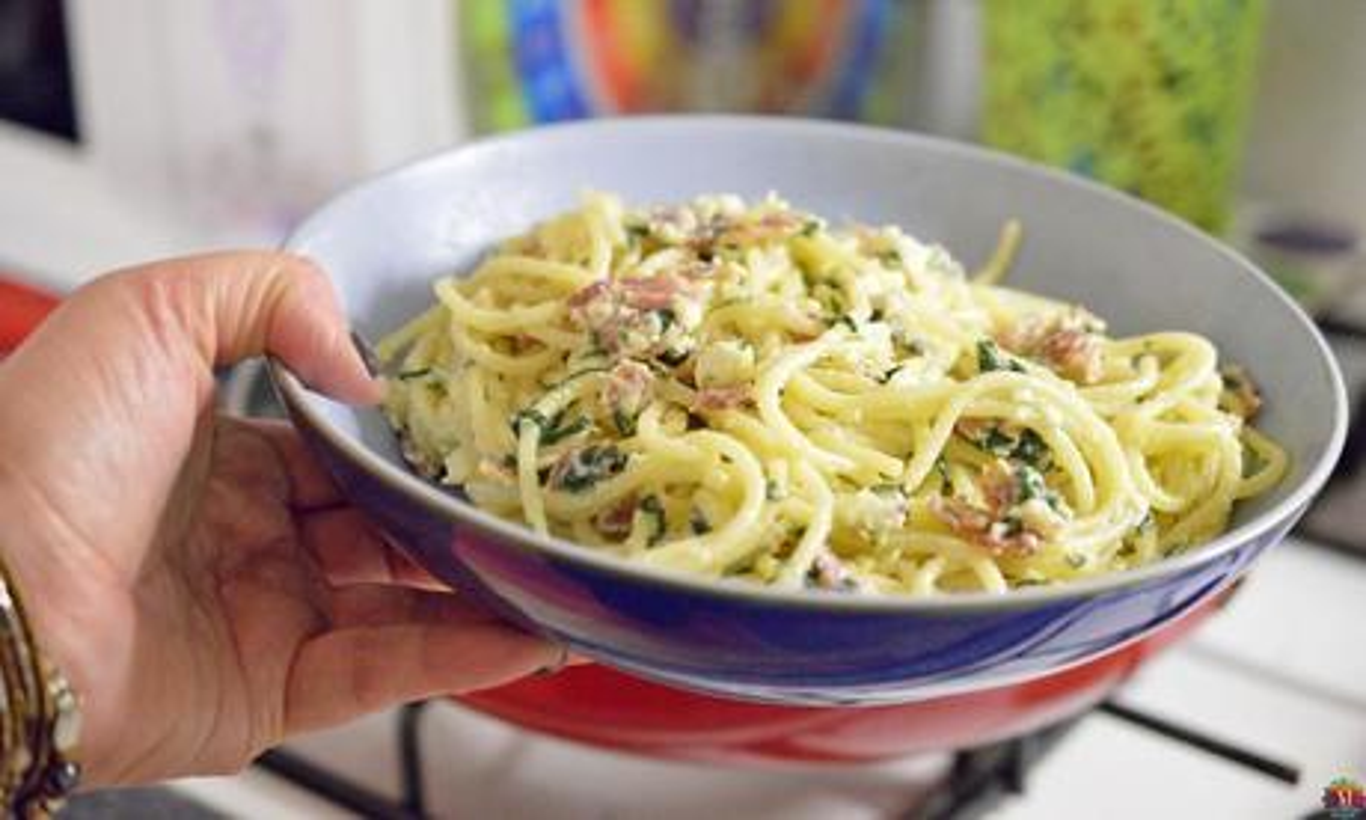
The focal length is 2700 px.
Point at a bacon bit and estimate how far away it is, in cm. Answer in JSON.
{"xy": [993, 515], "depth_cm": 49.5}
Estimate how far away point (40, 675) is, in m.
0.497
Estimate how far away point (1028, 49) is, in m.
0.728
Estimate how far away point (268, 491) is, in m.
0.573
